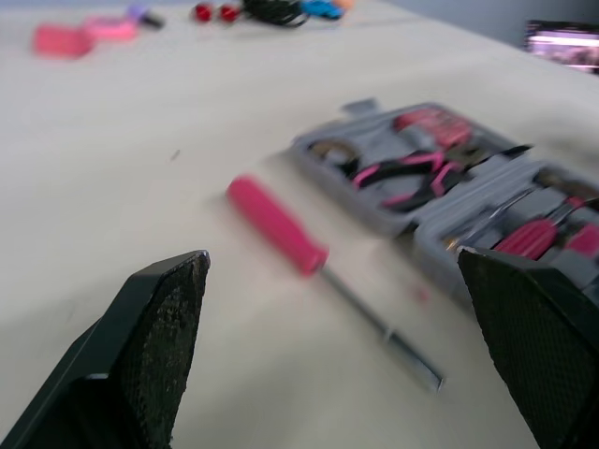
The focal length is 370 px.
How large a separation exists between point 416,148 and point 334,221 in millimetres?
132

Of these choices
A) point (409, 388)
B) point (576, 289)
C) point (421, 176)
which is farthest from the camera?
point (421, 176)

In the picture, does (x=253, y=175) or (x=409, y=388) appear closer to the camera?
(x=409, y=388)

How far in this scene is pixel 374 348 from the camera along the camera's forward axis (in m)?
0.18

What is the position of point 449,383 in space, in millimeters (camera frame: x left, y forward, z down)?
(-66, 169, 71)

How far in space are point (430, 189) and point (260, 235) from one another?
0.420ft

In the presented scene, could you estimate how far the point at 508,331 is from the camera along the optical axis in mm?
80

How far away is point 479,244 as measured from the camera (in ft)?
0.76

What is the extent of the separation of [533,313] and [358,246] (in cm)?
15.7

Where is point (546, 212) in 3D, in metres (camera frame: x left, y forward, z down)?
(-0.173, 0.265, -0.011)

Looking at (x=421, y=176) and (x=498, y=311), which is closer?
(x=498, y=311)

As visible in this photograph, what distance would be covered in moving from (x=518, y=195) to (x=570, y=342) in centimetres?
25.1

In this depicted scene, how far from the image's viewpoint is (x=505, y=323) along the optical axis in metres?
0.08

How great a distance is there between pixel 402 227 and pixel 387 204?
1.9 centimetres

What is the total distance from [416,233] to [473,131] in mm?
191

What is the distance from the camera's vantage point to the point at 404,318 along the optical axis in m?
0.19

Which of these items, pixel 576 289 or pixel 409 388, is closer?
pixel 576 289

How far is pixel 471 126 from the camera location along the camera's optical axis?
14.17 inches

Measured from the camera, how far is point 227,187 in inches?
9.90

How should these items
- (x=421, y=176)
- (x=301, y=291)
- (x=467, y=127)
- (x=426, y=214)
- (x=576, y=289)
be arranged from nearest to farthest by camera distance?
(x=576, y=289) → (x=301, y=291) → (x=426, y=214) → (x=421, y=176) → (x=467, y=127)

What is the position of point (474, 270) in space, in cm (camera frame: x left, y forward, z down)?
(-4.3, 9.5, 1.1)

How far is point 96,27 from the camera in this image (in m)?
0.46

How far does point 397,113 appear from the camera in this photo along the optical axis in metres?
0.36
